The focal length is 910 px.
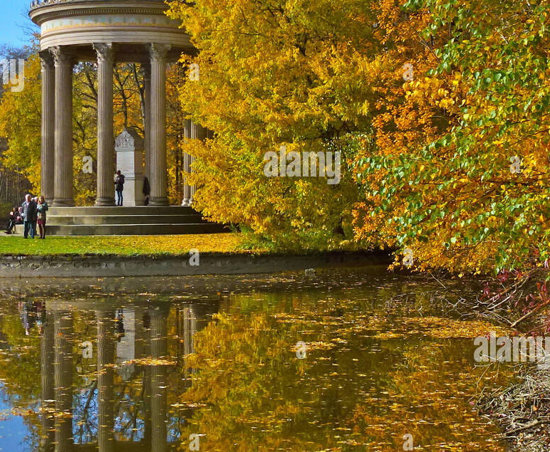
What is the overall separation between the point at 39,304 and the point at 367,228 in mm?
7226

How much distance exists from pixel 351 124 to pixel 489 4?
16.6m

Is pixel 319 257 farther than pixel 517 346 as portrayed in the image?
Yes

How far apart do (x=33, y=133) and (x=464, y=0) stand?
42.7m

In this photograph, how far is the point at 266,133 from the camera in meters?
24.4

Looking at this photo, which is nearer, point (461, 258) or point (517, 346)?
point (517, 346)

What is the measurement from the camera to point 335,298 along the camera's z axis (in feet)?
64.5

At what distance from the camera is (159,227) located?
34.9 m

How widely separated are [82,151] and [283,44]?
27731mm

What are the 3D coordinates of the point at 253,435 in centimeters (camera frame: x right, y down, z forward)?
(-19, 196, 857)

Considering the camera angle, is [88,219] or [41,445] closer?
[41,445]

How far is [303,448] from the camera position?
808 cm

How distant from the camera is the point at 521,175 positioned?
7.93m

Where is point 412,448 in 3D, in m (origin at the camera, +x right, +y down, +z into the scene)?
(1.21, 1.95, 8.00)

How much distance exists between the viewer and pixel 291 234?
1009 inches

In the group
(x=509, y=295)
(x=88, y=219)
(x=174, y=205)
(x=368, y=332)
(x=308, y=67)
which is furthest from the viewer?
(x=174, y=205)

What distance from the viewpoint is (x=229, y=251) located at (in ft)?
87.1

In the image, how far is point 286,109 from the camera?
2409 cm

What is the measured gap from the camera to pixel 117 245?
97.8 ft

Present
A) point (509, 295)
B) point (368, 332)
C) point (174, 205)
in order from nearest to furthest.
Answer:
point (509, 295) → point (368, 332) → point (174, 205)

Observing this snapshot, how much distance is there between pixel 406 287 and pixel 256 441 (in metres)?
13.9

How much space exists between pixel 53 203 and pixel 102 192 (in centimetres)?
272

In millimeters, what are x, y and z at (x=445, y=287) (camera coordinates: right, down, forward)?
(3880, 1392, 20539)
